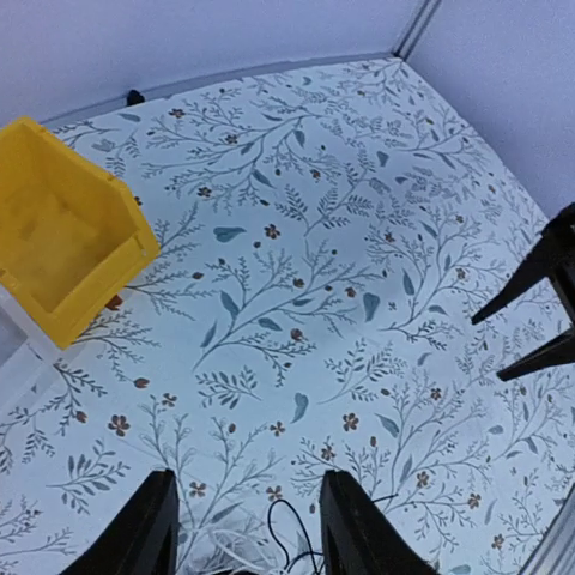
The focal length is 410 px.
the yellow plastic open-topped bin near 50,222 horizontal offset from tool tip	left 19 cm
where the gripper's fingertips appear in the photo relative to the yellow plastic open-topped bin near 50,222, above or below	below
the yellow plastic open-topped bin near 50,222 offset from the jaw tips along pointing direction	28 cm
